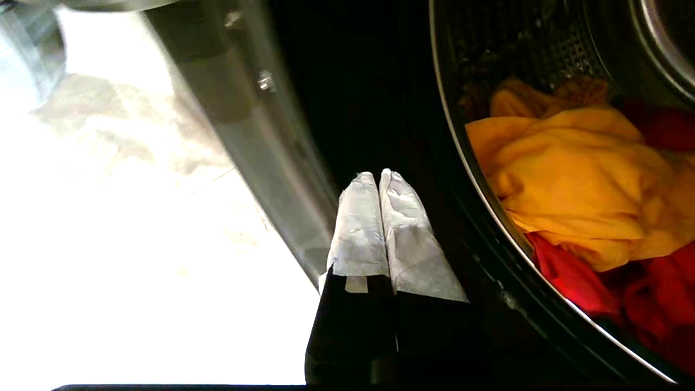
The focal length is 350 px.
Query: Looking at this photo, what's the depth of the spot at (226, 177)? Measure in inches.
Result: 25.1 in.
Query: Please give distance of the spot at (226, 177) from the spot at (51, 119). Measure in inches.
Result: 13.7 in.
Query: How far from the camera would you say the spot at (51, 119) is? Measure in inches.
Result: 25.3 in.
